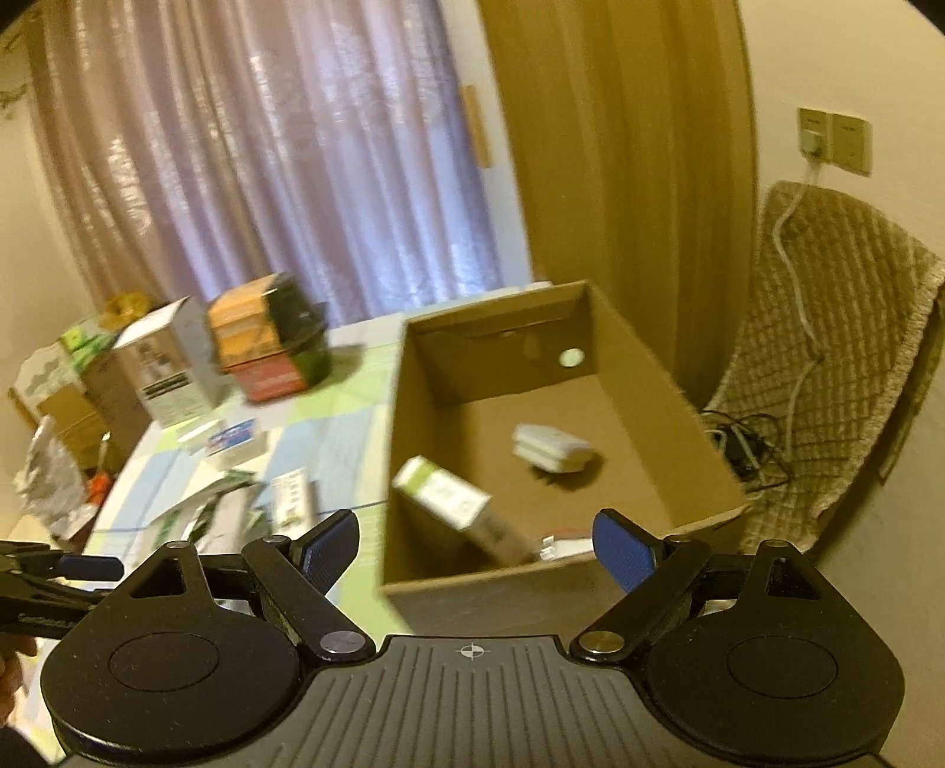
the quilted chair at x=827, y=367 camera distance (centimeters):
53.0
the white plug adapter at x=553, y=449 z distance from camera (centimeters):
38.6
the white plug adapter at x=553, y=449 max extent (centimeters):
7.5
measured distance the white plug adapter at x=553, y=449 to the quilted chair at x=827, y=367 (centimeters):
52.0
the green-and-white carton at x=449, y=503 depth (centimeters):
27.1
